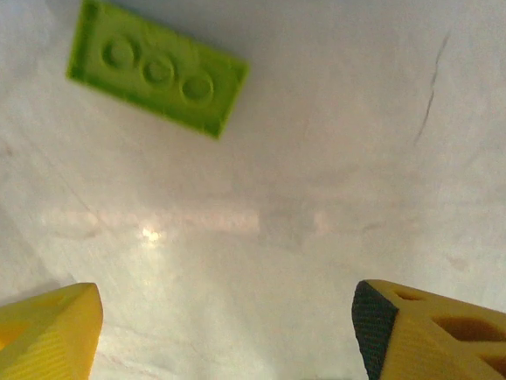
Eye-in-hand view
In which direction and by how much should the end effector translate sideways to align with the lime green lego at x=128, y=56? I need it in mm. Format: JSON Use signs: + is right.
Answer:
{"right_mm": -38}
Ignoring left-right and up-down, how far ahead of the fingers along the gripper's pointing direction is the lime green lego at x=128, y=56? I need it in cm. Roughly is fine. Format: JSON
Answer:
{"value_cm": 7}
